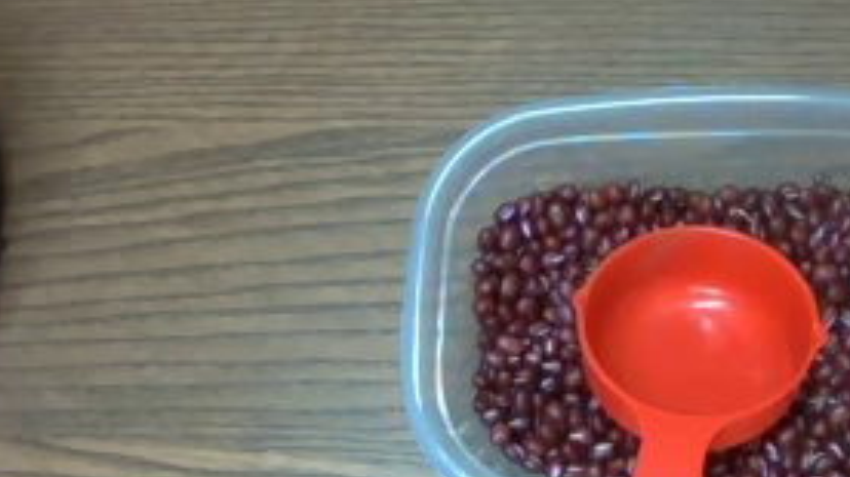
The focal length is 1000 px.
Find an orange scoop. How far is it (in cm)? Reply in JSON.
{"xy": [703, 330], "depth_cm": 29.5}
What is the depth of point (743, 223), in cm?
30.2
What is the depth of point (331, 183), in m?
0.366
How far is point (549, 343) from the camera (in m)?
0.297
